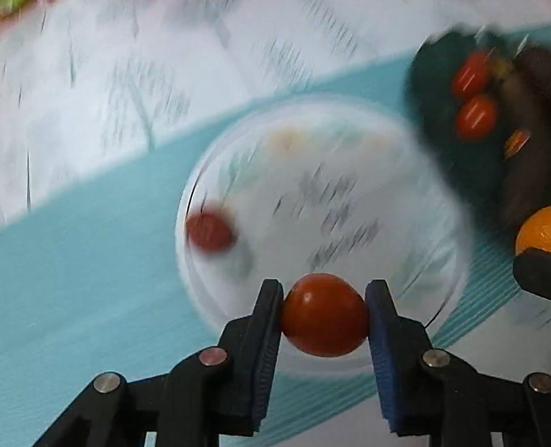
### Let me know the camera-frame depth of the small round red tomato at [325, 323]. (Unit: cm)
10.1 cm

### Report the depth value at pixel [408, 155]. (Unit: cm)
24.7 cm

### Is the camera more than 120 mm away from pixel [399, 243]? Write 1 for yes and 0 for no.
1

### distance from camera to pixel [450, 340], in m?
0.195 m

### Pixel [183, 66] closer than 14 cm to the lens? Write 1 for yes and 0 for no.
0

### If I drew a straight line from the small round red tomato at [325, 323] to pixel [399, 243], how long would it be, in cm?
13.8 cm

